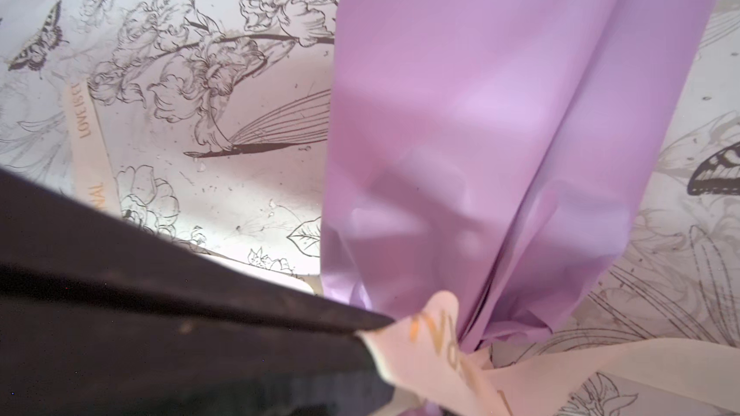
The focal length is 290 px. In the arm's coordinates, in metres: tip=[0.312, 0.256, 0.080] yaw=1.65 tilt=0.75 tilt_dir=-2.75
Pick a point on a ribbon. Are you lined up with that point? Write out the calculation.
Ribbon: at (433, 349)
Going straight down, the gripper lands at: (424, 351)
Error right in the image: about 0.019 m
Error up in the image: about 0.017 m
Image right, in the arm's axes = (cos(yaw), sin(yaw)) = (cos(1.65), sin(1.65)) = (-0.079, 0.997)
Image up, in the arm's axes = (-sin(yaw), cos(yaw)) = (-0.997, -0.079)
Move = error right * image right + error up * image up = 0.019 * (-0.079, 0.997) + 0.017 * (-0.997, -0.079) = (-0.018, 0.018) m
Target = tip + move = (0.312, 0.256) + (-0.018, 0.018) = (0.294, 0.274) m
Distance to move = sqrt((-0.018)^2 + 0.018^2) = 0.025 m
Lined up (within 0.02 m)? 0.025 >= 0.02, so no
